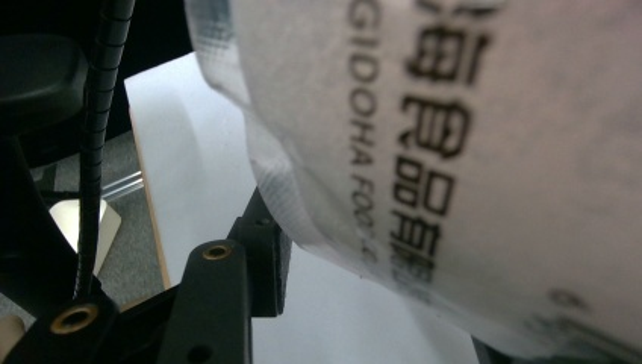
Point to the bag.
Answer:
(455,152)

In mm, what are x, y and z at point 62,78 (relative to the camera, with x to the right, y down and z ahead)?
(-142, -57, 180)

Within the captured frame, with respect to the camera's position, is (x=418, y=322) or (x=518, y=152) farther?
(x=418, y=322)

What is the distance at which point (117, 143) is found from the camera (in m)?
1.266

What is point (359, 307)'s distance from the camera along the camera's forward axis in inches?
6.60

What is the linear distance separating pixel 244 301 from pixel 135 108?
0.955 feet

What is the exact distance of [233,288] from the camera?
0.212 feet

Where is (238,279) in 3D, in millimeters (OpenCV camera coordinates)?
(-17, 20, 67)

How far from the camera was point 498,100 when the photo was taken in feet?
0.133

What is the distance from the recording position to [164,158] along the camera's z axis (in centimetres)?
25.3

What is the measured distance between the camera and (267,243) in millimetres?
80

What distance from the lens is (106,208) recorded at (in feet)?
3.287

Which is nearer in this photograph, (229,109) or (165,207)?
(165,207)

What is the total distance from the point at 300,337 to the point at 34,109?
0.591ft

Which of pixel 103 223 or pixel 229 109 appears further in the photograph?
pixel 103 223

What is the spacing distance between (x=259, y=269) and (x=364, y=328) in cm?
10.3

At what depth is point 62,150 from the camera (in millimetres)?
1119

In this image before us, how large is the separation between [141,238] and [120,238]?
2.94 inches
